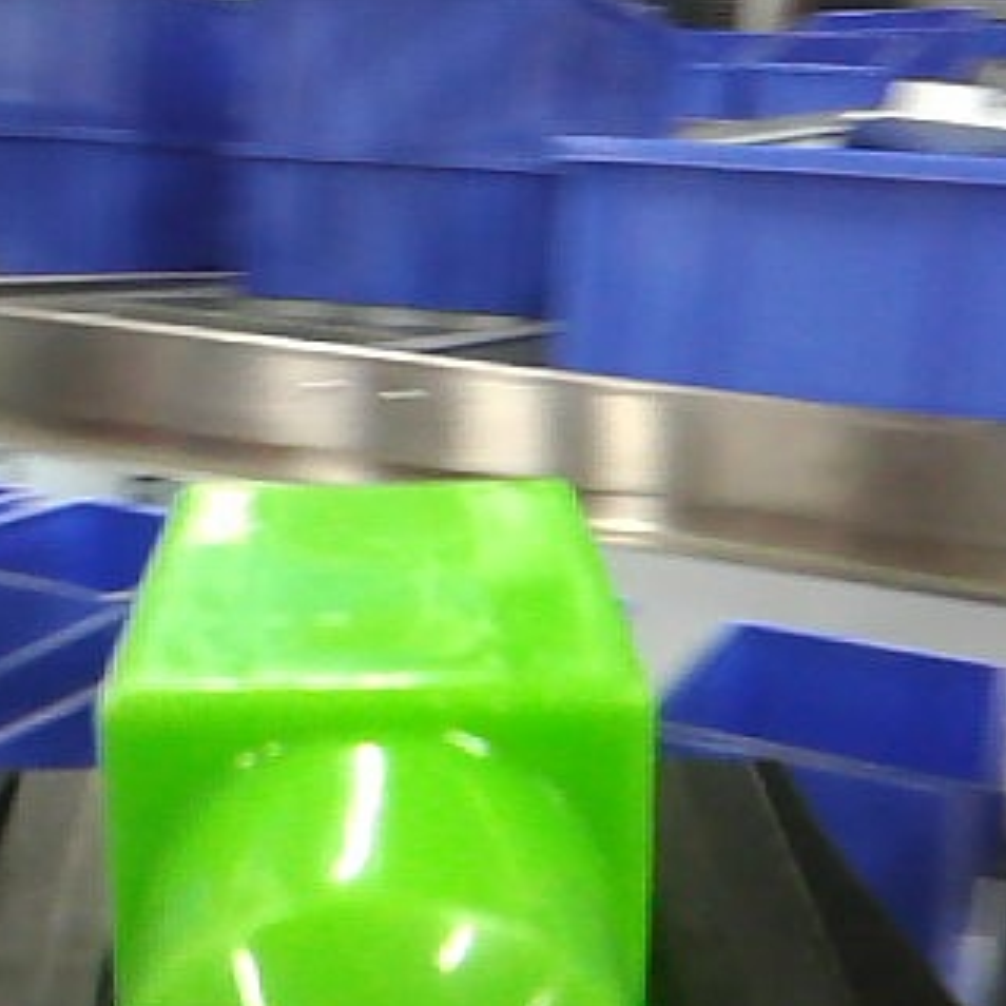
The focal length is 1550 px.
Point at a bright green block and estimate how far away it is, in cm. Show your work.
Pixel: (374, 684)
Edges: (109, 866), (653, 866)
Size in pixels = 653 - 109 = 544 px
True size ≈ 3.1 cm
Depth = focal length · true size / size in pixels = 1550 · 3.1 / 544 = 8.8 cm
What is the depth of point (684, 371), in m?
1.021
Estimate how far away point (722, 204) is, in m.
1.032
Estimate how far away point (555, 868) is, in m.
0.083
